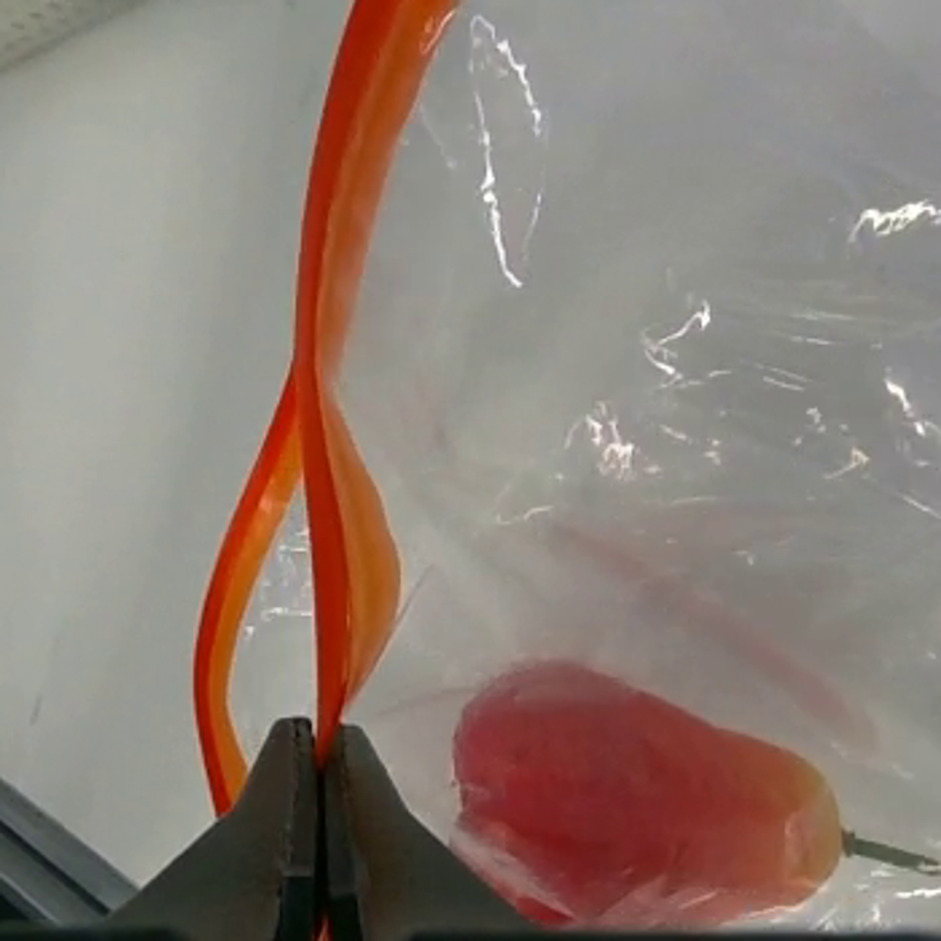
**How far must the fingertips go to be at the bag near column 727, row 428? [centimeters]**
19.9

